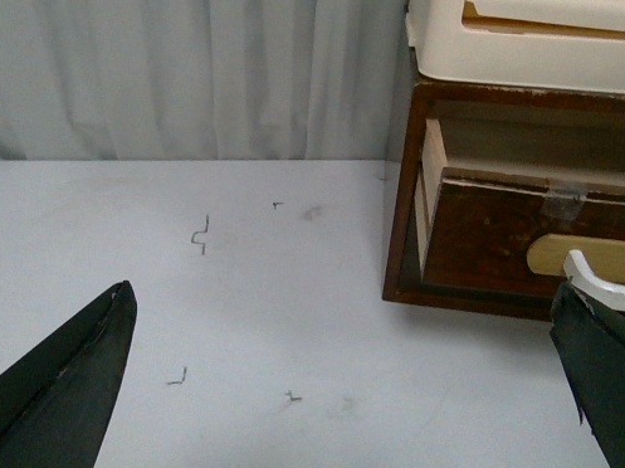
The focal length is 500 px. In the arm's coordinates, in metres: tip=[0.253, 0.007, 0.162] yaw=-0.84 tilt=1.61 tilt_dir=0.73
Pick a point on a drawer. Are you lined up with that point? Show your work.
Drawer: at (489, 238)
Going straight down, the gripper lands: below the picture
Offset right in the picture ≈ 0.113 m
Offset up in the picture ≈ 0.163 m
Picture right, in the arm's axes = (cos(yaw), sin(yaw)) = (cos(-0.84), sin(-0.84)) = (0.667, -0.745)
Picture up, in the arm's axes = (-sin(yaw), cos(yaw)) = (0.745, 0.667)
Move = offset right × picture right + offset up × picture up = 0.113 × (0.667, -0.745) + 0.163 × (0.745, 0.667) = (0.197, 0.025) m
New position = tip + move = (0.253, 0.007) + (0.197, 0.025) = (0.450, 0.032) m
Distance to move = √(0.197² + 0.025²) = 0.199 m
Lined up (within 0.02 m)? 0.199 ≥ 0.02, so no
